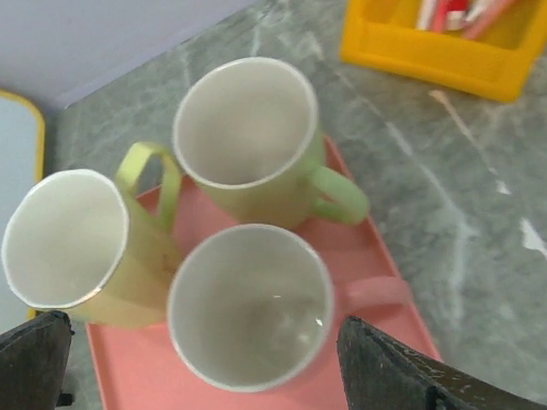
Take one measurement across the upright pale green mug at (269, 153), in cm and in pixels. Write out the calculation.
Physical size ~ 7.0 cm
Endpoints: (200, 187), (320, 129)
Size in pixels = sqrt((320 - 200)**2 + (187 - 129)**2) = 133 px
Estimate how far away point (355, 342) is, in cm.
13.0
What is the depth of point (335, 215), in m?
0.28
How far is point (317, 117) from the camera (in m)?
0.24
